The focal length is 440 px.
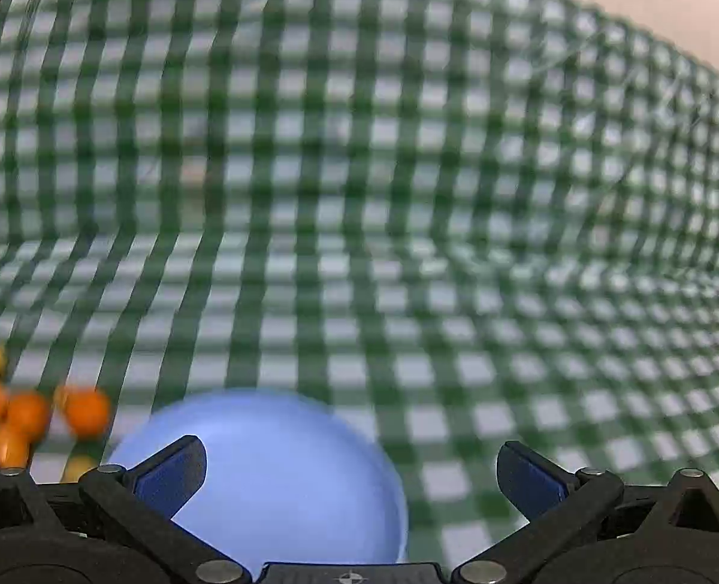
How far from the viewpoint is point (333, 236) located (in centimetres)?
58.4

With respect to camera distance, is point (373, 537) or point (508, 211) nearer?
point (373, 537)

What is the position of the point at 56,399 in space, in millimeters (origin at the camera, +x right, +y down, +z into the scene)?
(-253, 84, 305)

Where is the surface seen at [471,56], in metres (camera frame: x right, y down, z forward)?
(0.151, -0.322, 0.536)

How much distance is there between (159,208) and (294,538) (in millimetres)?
476

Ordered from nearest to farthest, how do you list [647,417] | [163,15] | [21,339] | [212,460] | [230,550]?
[230,550]
[212,460]
[21,339]
[647,417]
[163,15]

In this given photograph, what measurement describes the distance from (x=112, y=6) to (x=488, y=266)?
0.626 meters

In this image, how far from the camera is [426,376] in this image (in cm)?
39.4

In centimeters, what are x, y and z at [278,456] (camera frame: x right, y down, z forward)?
(-5.6, 11.4, 29.4)

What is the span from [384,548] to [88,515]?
8.40 inches

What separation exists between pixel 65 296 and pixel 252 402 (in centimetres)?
27.0

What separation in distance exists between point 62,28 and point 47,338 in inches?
17.28

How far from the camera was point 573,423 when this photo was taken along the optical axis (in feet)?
1.183

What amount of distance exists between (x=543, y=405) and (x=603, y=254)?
1.248 feet

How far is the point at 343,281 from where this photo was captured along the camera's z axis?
1.641 feet

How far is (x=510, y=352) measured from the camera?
17.26 inches

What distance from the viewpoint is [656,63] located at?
21.52 inches

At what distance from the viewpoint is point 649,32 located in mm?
531

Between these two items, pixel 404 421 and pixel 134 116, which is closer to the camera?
pixel 404 421

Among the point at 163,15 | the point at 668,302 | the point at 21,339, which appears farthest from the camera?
the point at 668,302

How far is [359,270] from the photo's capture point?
522 mm

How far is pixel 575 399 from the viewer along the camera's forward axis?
15.26 inches
